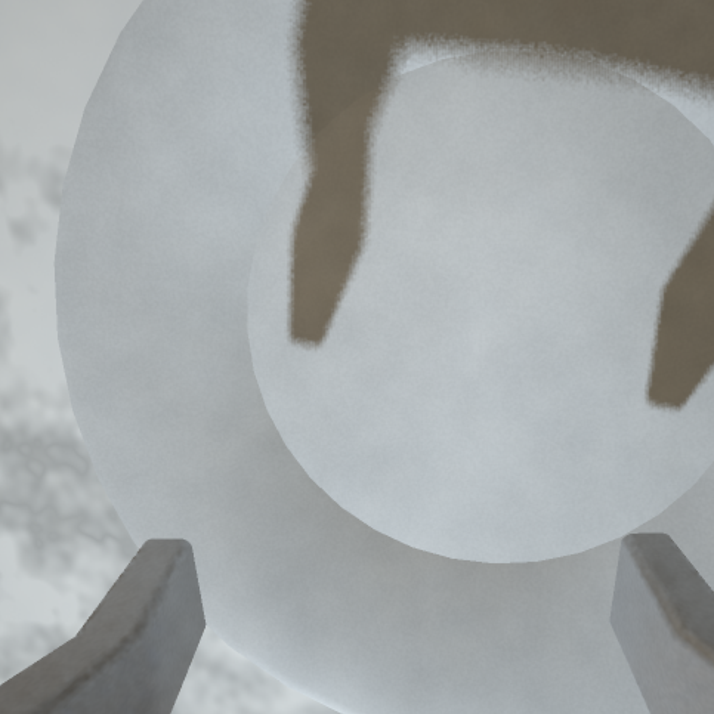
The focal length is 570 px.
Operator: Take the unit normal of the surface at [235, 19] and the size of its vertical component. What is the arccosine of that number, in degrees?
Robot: 9
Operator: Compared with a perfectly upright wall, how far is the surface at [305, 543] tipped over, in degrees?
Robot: 70
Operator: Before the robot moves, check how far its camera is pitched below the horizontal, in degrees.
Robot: 75
